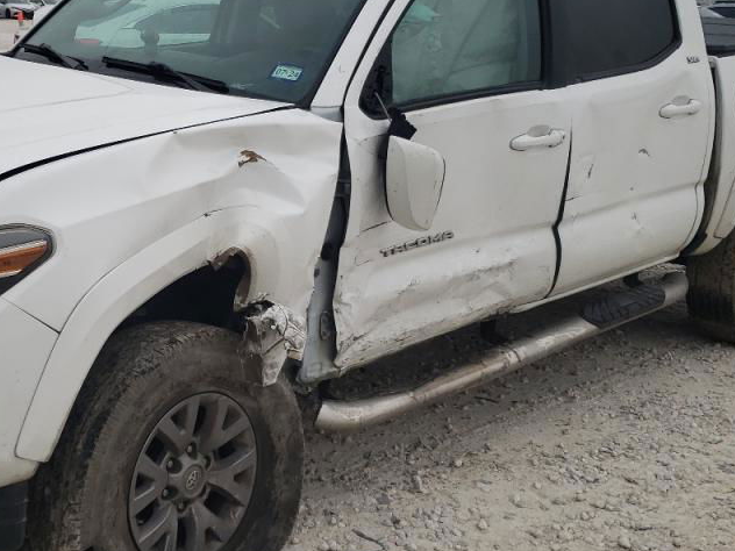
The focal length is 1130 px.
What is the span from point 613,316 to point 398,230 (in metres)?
1.62

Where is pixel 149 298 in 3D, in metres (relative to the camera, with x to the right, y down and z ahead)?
(-0.57, 0.06, 2.91)

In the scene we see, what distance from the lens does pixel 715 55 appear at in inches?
201

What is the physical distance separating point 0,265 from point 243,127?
2.72 feet

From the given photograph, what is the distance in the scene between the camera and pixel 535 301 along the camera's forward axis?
429 centimetres

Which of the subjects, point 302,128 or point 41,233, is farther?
point 302,128

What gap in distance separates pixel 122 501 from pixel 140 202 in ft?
2.55

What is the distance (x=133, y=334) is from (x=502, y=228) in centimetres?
153

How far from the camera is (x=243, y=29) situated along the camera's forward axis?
3.71 meters

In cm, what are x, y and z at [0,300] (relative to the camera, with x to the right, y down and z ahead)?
(-84, 6, 255)

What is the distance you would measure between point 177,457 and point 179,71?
1.26 metres

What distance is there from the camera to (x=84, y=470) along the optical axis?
2.81 meters

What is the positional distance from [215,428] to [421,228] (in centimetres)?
86

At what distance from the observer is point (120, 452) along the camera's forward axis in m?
2.87

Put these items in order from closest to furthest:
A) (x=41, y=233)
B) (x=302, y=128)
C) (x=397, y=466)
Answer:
(x=41, y=233) < (x=302, y=128) < (x=397, y=466)

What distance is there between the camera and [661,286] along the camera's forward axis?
5333mm

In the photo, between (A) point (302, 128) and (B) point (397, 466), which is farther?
(B) point (397, 466)

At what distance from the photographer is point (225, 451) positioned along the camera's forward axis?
10.6 ft

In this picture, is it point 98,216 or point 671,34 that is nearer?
point 98,216

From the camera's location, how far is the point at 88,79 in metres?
3.55

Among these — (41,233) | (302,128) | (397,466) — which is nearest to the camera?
(41,233)

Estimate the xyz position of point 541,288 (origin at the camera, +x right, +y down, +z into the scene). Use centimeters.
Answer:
(63, 5, 424)

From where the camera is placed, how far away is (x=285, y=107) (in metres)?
3.29
